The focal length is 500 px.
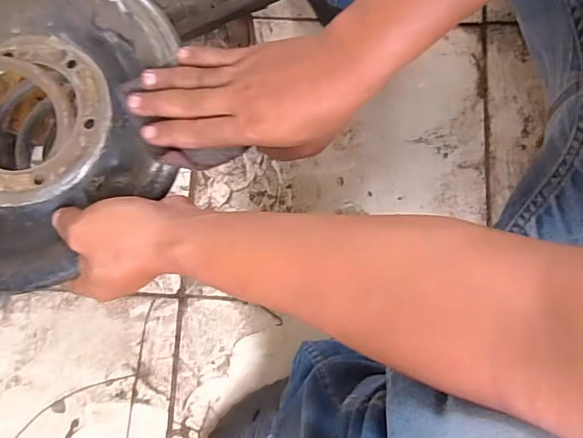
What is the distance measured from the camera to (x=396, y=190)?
0.687 meters

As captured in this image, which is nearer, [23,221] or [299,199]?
[23,221]

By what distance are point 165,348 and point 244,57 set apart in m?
0.440

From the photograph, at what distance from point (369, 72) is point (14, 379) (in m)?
0.614

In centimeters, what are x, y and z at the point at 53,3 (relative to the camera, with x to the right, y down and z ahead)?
(-20.2, -18.3, 41.2)

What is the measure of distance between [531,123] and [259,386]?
0.509 m

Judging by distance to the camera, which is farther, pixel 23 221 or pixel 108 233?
pixel 23 221

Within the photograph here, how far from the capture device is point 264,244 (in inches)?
12.04

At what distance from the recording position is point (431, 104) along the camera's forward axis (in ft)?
2.286

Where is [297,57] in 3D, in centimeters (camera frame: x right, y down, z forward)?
(0.4, -11.3, 34.2)

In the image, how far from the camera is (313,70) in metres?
0.337

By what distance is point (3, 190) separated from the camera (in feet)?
1.270

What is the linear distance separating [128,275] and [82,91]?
0.525 ft

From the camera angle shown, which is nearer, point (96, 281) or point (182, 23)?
point (96, 281)

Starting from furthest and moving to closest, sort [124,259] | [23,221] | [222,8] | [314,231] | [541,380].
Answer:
[222,8] > [23,221] > [124,259] > [314,231] > [541,380]

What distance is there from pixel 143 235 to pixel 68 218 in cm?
7.6

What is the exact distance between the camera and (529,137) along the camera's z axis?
687mm

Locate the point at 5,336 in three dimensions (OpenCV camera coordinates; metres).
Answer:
(-0.374, 0.150, 0.675)

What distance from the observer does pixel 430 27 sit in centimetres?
30.7

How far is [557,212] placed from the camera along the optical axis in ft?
1.058

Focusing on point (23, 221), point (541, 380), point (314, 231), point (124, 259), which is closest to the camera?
point (541, 380)

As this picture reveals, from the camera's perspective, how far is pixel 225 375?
0.669m

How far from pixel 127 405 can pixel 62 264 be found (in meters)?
0.366
